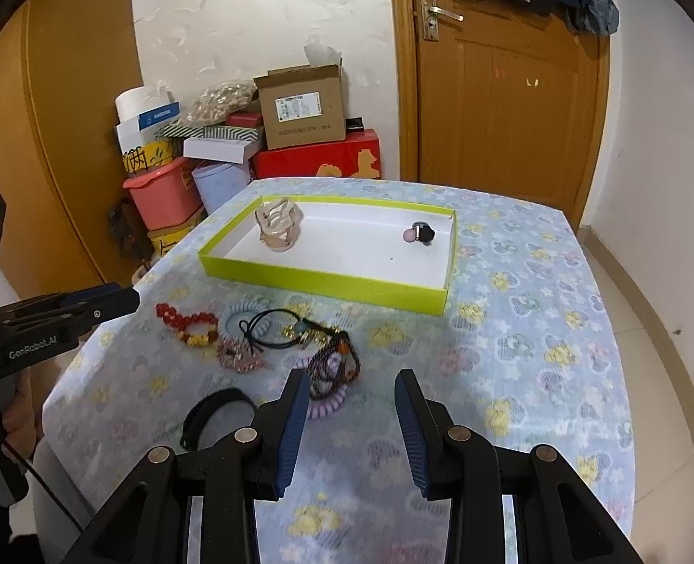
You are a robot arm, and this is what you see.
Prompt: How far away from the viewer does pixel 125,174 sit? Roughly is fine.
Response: 75 centimeters

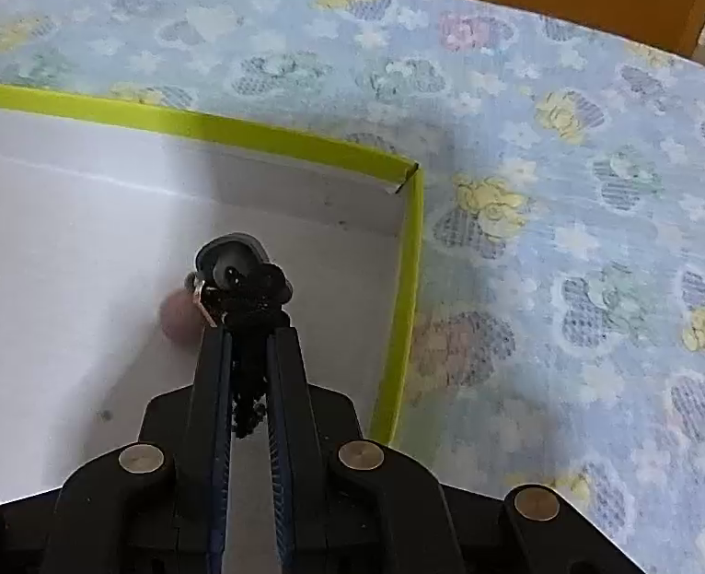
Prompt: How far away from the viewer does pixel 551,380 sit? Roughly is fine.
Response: 16 centimeters

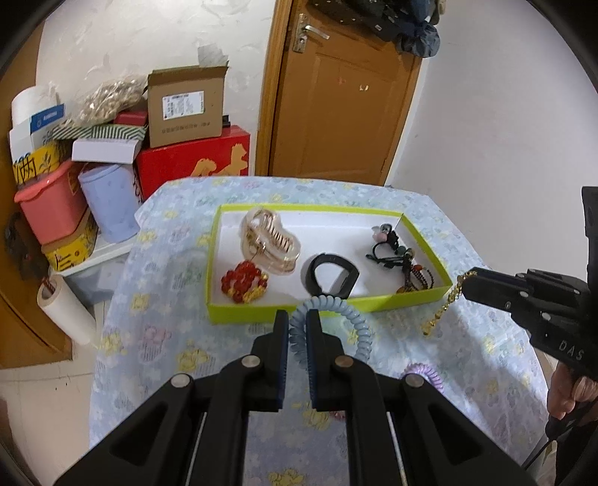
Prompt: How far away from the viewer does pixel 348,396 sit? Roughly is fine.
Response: 7 centimeters

